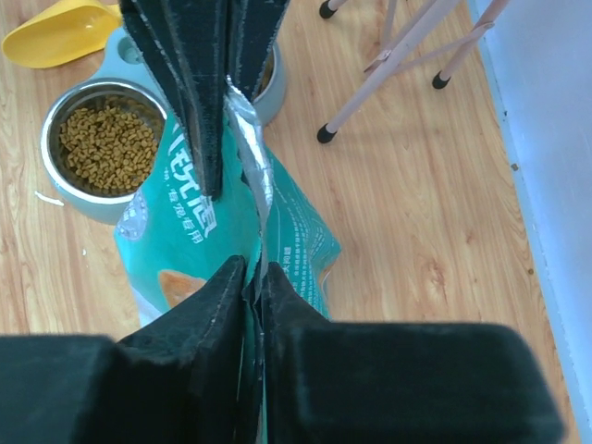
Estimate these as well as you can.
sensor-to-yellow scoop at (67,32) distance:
0.43 m.
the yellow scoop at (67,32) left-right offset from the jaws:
0.22 m to the left.
